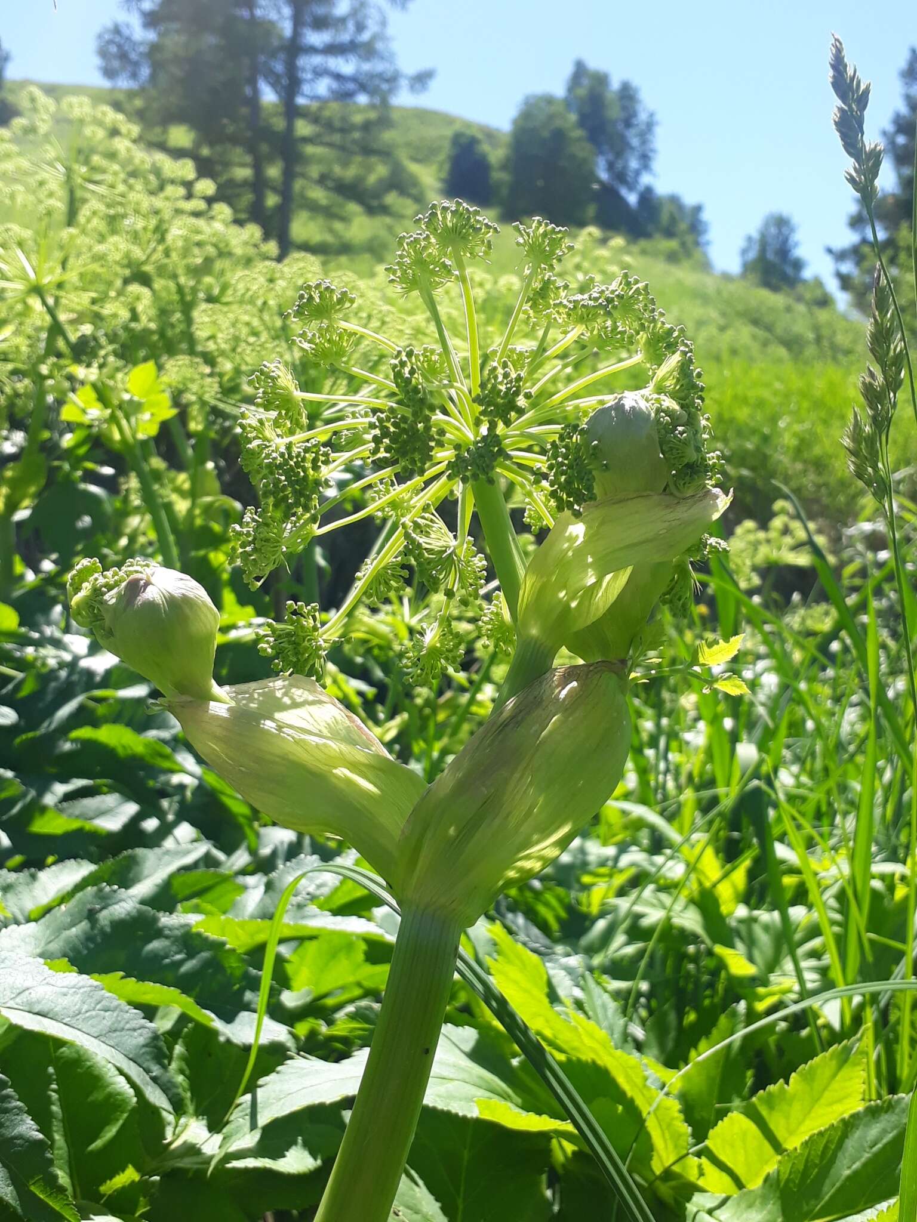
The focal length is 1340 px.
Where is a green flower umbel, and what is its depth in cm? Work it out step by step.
Pixel: (150, 622)
Edges: (77, 565), (222, 698)
Apparent size = √((222 - 77)² + (698 - 565)²) = 197 px
Physical size ≈ 5.3 cm
Distance from the camera = focal length × physical size / apparent size = 1340 × 5.3 / 197 = 36.1 cm
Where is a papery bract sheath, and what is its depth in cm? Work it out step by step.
Pixel: (304, 762)
Edges: (165, 701), (402, 824)
Apparent size = √((402 - 165)² + (824 - 701)²) = 267 px
Physical size ≈ 7.1 cm
Distance from the camera = focal length × physical size / apparent size = 1340 × 7.1 / 267 = 35.6 cm
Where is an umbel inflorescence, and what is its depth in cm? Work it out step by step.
Pixel: (464, 424)
Edges: (233, 542), (673, 325)
Apparent size = √((673 - 233)² + (542 - 325)²) = 491 px
Physical size ≈ 14.1 cm
Distance from the camera = focal length × physical size / apparent size = 1340 × 14.1 / 491 = 38.5 cm
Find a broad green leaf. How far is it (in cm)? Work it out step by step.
Pixel: (597, 1067)
Edges: (492, 928), (688, 1172)
Apparent size = √((688 - 492)² + (1172 - 928)²) = 313 px
Physical size ≈ 11.3 cm
Distance from the camera = focal length × physical size / apparent size = 1340 × 11.3 / 313 = 48.4 cm
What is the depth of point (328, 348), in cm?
40.4
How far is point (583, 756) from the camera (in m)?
0.335
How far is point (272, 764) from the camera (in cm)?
35.2
